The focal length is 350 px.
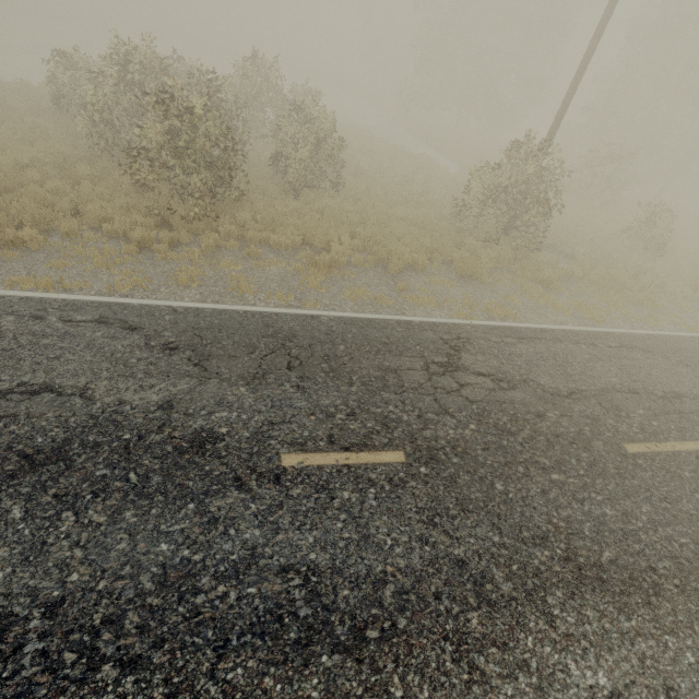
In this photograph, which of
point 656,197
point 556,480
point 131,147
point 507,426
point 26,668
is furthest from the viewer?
point 656,197

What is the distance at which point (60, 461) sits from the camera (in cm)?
419

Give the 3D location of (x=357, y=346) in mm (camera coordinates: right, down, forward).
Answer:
(161, -54, 6891)

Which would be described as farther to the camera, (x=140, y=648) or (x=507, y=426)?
(x=507, y=426)

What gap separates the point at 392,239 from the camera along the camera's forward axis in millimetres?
11703

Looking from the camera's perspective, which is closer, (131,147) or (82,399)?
(82,399)

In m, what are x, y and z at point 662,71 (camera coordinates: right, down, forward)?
(18.52, -16.45, 20.69)

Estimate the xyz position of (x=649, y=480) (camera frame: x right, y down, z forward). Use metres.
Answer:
(4.82, 2.10, 5.62)

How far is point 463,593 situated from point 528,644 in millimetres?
753

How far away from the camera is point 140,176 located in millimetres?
9211

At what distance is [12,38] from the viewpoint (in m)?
34.2

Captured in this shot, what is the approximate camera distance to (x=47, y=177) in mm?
10508

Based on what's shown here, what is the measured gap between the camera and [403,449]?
17.1ft

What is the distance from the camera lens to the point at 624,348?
8703mm

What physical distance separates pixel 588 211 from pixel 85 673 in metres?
23.9

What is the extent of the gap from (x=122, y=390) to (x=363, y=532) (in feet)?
12.9

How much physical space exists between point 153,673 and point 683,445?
852 centimetres

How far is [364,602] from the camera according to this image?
3701 millimetres

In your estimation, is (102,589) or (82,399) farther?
(82,399)

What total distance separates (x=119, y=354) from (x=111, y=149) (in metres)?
10.9

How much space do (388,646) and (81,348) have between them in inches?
233

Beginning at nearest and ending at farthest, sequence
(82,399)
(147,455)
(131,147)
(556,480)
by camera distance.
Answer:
(147,455) < (82,399) < (556,480) < (131,147)

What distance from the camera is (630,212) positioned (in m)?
21.2
